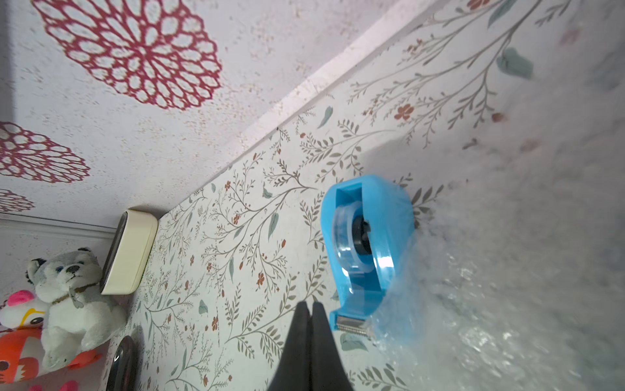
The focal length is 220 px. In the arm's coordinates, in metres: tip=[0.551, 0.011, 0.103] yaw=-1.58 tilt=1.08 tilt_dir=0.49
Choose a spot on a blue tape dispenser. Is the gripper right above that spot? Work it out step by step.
Blue tape dispenser: pixel (368, 220)
Spot straight below the gripper: (364, 312)
Gap right in the image: about 0.011 m
Gap up in the image: about 0.049 m
Image right, in the arm's axes = (cos(yaw), sin(yaw)) = (cos(-1.58), sin(-1.58)) = (-0.009, -1.000)
Image up, in the arm's axes = (-sin(yaw), cos(yaw)) = (1.000, -0.009)
Move = gap right * image right + gap up * image up = 0.011 * (-0.009, -1.000) + 0.049 * (1.000, -0.009) = (0.049, -0.011) m
Goal = tip + move = (0.551, 0.011) + (0.049, -0.011) = (0.600, 0.000) m
Distance to move = sqrt(0.049^2 + (-0.011)^2) = 0.050 m
Lined up (within 0.02 m)? 0.050 >= 0.02, so no
